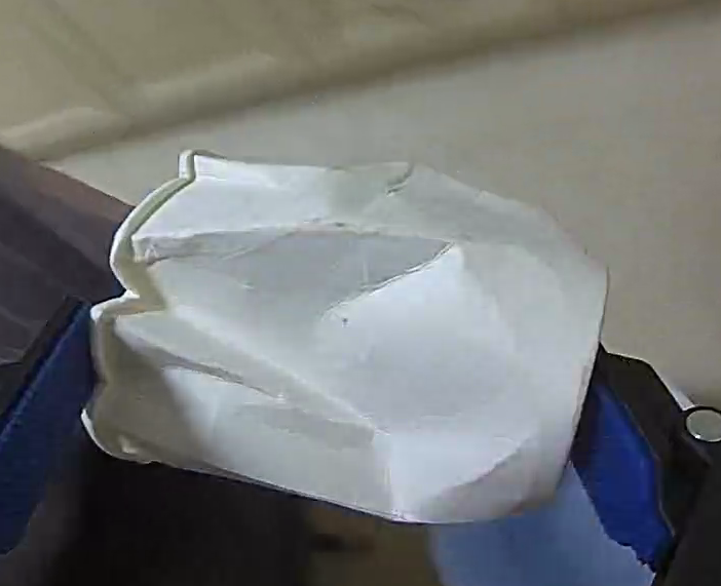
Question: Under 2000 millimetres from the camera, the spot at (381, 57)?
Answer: Yes

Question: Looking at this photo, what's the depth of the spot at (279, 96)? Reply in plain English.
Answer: Approximately 1065 millimetres.

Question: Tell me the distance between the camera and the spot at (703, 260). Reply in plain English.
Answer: Estimated at 753 millimetres.

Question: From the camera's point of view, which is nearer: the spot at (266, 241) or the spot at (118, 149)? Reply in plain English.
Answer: The spot at (266, 241) is the nearer one.

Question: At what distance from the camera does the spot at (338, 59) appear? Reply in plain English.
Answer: Depth: 969 millimetres.

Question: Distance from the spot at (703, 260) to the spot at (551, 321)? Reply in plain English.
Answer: My estimate is 774 millimetres.

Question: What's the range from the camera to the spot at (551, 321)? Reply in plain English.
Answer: Approximately 103 millimetres.

